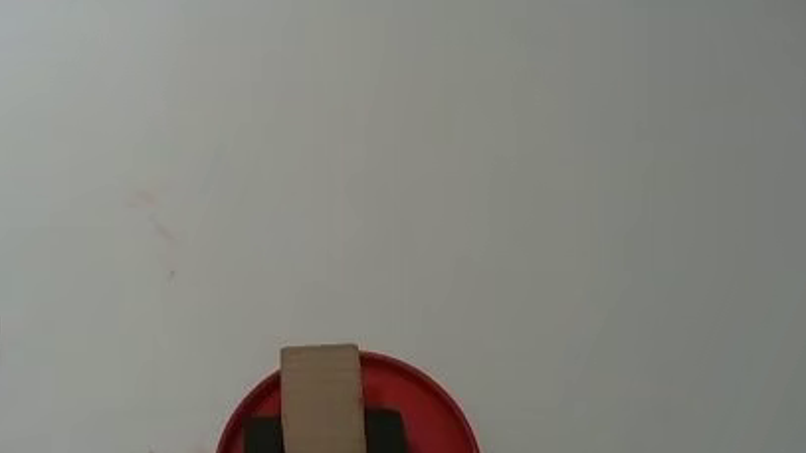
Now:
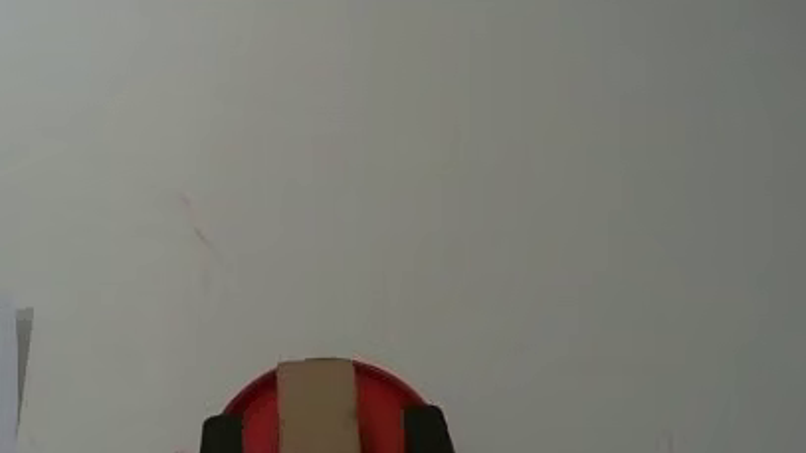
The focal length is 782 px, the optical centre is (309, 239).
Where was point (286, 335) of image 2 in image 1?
[257, 329]
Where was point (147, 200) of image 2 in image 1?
[112, 200]
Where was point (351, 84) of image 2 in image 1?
[319, 67]
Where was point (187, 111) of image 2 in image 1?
[151, 107]
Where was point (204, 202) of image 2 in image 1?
[171, 198]
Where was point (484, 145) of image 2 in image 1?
[458, 120]
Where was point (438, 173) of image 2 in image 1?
[412, 151]
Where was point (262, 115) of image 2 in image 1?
[228, 106]
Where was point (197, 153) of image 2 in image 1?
[162, 148]
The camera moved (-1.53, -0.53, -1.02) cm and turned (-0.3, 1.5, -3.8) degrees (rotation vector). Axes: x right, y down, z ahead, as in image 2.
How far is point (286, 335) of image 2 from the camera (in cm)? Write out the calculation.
In image 1: (257, 329)
Lens distortion: small
With the camera's turn undone = (257, 329) rotated by (0.3, -1.5, 3.8) degrees = (231, 321)
Shift in x = 231 - 286 = -55 px
Pixels from centre = 231 - 309 = -78 px
Depth = (focal length × move right - pixels from centre × move ahead) / shift = (782 × (-1.53) - (-78) × (-1.02)) / (-55) = (-1196.46 - 79.56) / (-55) = -1276.02 / (-55) = 23.2 cm
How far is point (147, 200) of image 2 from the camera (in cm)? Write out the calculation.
In image 1: (112, 200)
Lens distortion: small
With the camera's turn undone = (112, 200) rotated by (0.3, -1.5, 3.8) degrees = (93, 182)
Shift in x = 93 - 147 = -54 px
Pixels from centre = 93 - 309 = -216 px
Depth = (focal length × move right - pixels from centre × move ahead) / shift = (782 × (-1.53) - (-216) × (-1.02)) / (-54) = (-1196.46 - 220.32) / (-54) = -1416.78 / (-54) = 26.2 cm
